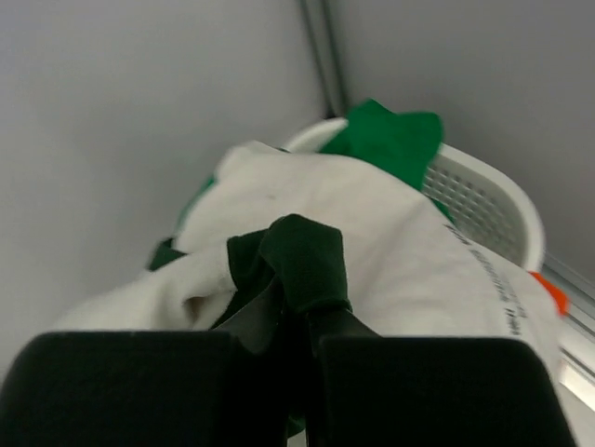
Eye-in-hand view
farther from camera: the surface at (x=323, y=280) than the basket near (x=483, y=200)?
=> Nope
